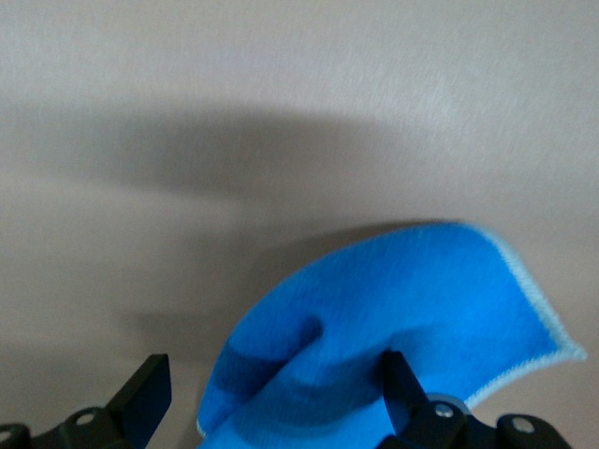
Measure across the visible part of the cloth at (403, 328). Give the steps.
Actual size ≈ 15.7 cm
Edge pixels: (198, 413), (531, 277)
Size in the image = √((531 − 198)² + (413 − 277)²) = 360 px
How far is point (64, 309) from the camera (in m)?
0.175
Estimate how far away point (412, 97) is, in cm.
13.9
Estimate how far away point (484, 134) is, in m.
0.141
